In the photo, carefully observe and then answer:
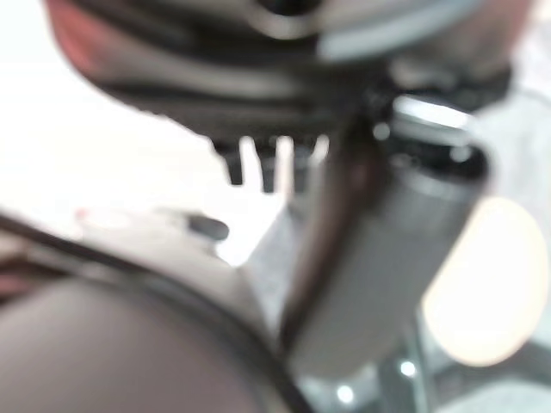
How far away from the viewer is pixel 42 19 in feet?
1.465

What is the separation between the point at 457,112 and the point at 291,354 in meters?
0.082

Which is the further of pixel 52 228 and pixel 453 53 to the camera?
pixel 52 228

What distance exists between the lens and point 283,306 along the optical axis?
0.307ft

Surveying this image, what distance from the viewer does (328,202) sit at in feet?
0.205

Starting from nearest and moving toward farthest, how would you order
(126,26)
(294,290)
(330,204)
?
1. (126,26)
2. (330,204)
3. (294,290)

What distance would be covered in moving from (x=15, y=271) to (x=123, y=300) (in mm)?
38

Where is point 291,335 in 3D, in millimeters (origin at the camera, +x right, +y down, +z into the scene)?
(1, 38, 87)

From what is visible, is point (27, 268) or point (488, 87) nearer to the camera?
point (488, 87)

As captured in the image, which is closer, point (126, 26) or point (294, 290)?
point (126, 26)

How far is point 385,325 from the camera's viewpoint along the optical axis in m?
0.070

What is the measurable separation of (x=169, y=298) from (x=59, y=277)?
0.029 metres

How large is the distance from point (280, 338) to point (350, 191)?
0.197 feet

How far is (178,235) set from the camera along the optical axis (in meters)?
0.112

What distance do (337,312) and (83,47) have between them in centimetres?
7.9

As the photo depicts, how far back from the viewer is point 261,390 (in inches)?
2.80

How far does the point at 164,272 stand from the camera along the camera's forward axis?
77 mm

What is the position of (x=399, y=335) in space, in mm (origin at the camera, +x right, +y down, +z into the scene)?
(32, 33, 75)

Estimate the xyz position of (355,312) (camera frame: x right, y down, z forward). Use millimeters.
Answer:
(18, 25, 69)

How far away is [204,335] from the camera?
2.73 inches

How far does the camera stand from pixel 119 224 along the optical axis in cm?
9.5

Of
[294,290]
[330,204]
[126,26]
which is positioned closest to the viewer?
[126,26]

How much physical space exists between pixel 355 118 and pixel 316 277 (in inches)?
1.58
